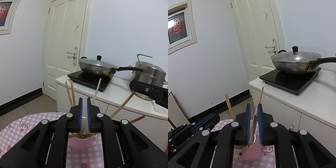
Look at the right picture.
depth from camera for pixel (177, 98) approximately 124.0 centimeters
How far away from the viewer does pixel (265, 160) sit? approximately 23.6 centimeters
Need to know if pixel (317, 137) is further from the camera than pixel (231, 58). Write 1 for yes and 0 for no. 0
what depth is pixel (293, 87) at approximately 41.3 centimeters
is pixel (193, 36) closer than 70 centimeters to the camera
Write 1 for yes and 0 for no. 0
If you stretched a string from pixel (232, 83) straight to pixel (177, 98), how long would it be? approximately 107.2 centimeters
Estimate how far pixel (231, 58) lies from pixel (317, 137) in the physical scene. approximately 161.7 centimeters
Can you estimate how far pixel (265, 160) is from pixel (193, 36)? approximately 167.2 centimeters
